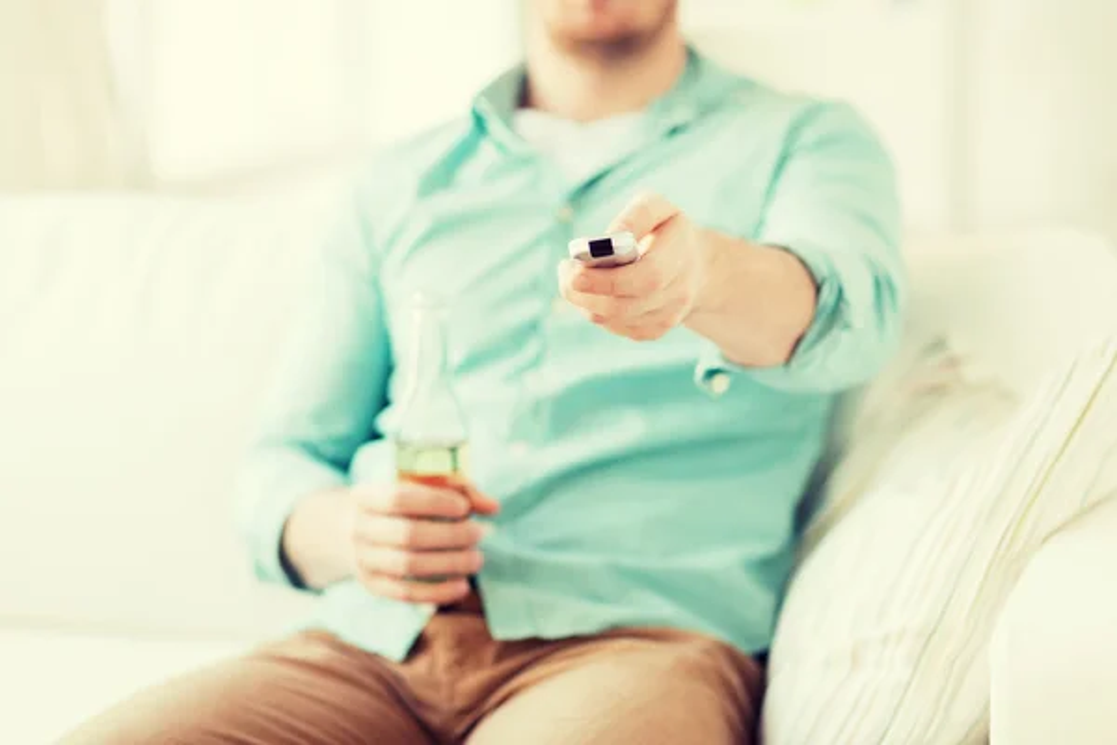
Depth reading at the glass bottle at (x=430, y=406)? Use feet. about 5.1 feet
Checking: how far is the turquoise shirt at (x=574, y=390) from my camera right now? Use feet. about 5.2 feet
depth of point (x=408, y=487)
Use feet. about 4.9 feet
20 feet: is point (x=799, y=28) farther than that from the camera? no
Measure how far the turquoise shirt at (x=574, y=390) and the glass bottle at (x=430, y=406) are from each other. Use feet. about 0.4 feet
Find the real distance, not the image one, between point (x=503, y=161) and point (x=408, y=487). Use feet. about 1.2 feet
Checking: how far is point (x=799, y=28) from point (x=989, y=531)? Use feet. about 2.7 feet
